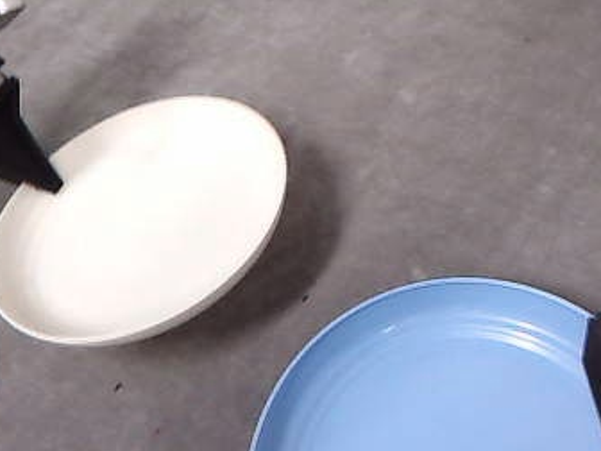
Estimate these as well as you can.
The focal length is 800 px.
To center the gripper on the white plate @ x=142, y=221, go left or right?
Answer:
left
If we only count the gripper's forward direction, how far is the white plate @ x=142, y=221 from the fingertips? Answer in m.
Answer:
0.373
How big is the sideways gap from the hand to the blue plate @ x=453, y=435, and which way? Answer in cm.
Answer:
7.9 to the right
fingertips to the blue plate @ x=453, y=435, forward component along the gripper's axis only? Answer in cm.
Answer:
20.8
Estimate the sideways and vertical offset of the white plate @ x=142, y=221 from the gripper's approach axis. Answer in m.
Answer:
0.096 to the left; 0.165 down
